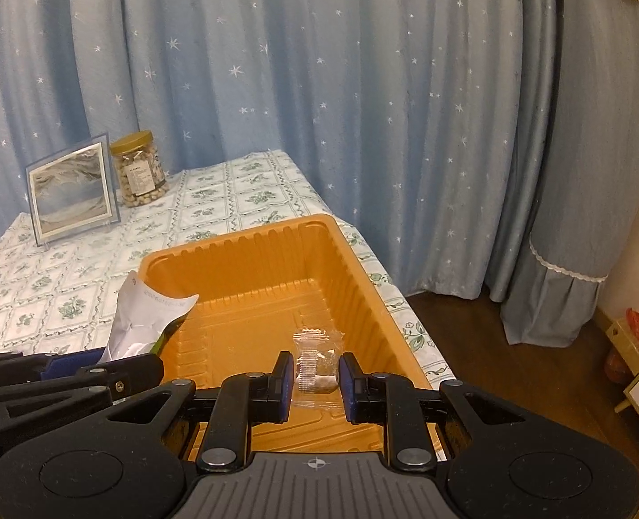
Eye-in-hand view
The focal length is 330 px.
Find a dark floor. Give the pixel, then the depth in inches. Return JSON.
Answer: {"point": [517, 365], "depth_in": 42.1}
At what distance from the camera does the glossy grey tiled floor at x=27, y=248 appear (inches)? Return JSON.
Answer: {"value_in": null}
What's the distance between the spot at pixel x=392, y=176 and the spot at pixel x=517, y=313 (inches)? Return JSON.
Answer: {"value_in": 30.2}
